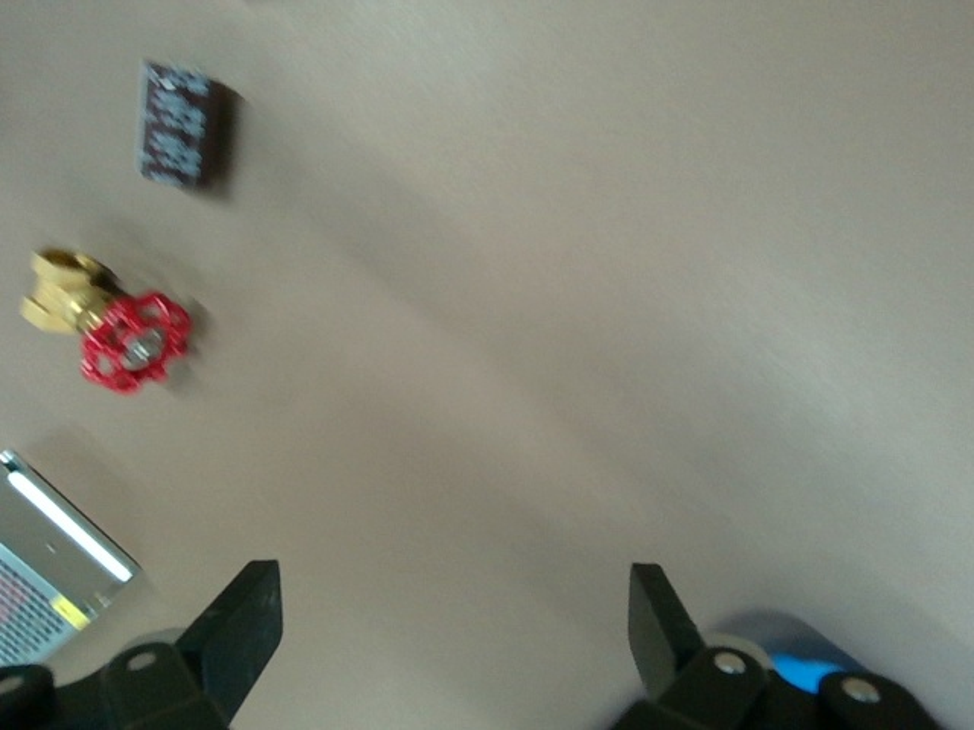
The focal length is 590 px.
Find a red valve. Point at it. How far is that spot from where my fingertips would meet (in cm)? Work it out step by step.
Where the fingertips would meet: pixel (454, 594), depth ≈ 16.4 cm
Red valve: pixel (143, 330), depth ≈ 26.1 cm
Ahead = object depth - fingertip depth = 26.1 - 16.4 = 9.7 cm
Right of the fingertips ≈ -14.5 cm
Down from the fingertips ≈ -8.0 cm
Total distance = √(ahead² + right² + down²) = √(9.7² + (-14.5)² + (-8.0)²) = 19.2 cm
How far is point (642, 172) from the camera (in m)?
0.26
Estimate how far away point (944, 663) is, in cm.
32.5
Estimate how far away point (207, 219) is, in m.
0.28
